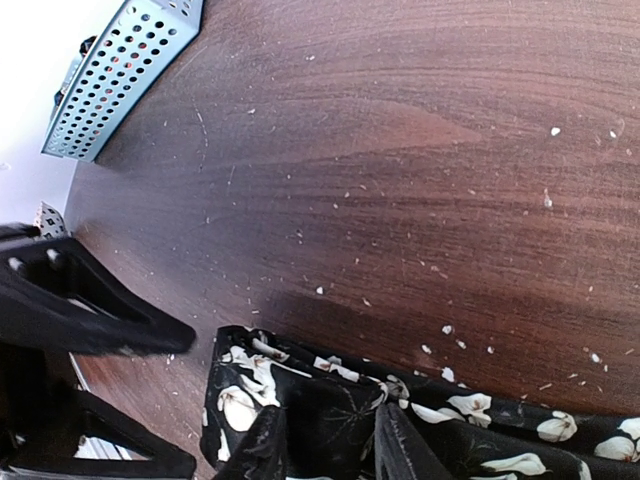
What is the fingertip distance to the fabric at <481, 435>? about 45mm
